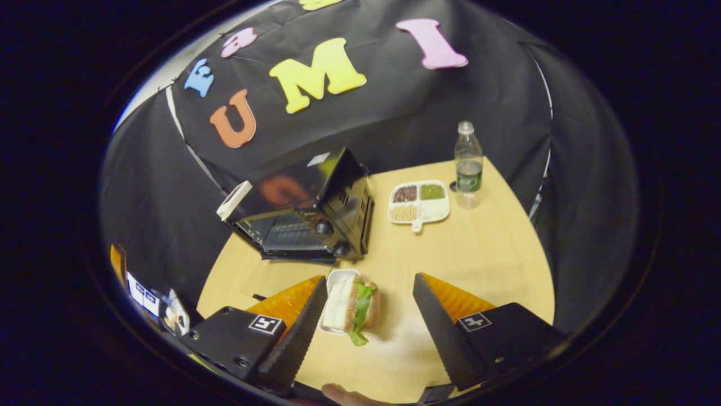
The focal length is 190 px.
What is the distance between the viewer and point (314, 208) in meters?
0.288

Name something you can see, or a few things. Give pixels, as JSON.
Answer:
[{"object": "sandwich", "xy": [354, 307]}]

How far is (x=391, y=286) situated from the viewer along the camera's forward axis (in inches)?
13.24

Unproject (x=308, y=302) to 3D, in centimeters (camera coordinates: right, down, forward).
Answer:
(-3.5, 6.9, 9.7)

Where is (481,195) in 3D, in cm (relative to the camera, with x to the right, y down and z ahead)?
(34.4, -3.6, 44.3)

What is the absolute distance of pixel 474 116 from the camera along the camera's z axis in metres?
0.514

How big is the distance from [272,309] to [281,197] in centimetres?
31.4

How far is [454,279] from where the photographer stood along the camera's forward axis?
0.975ft

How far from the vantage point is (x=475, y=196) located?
398 mm

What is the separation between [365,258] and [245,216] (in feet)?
1.012

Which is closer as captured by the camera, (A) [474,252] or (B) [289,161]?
(A) [474,252]

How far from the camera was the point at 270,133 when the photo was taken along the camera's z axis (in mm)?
677

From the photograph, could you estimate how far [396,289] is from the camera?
32.6cm

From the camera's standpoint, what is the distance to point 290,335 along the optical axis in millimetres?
60

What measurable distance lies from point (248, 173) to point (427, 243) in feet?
3.023

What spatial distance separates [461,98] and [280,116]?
0.717 metres

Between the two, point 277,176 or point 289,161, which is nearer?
point 277,176

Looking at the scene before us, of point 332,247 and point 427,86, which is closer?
point 332,247
